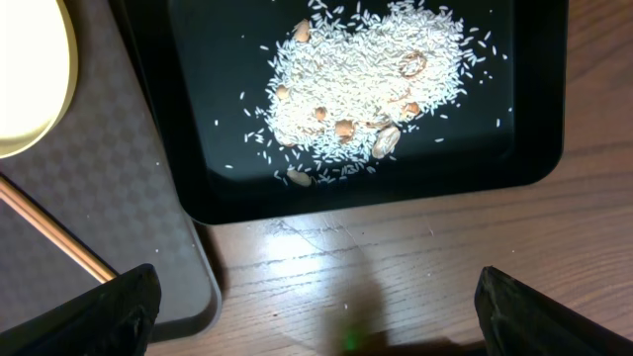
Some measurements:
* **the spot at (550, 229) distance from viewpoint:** 0.269 m.
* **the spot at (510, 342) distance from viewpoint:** 0.082 m.
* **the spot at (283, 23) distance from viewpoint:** 0.237 m.
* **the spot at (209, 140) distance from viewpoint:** 0.264 m.
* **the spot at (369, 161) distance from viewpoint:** 0.260 m.
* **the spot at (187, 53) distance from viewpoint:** 0.247 m.
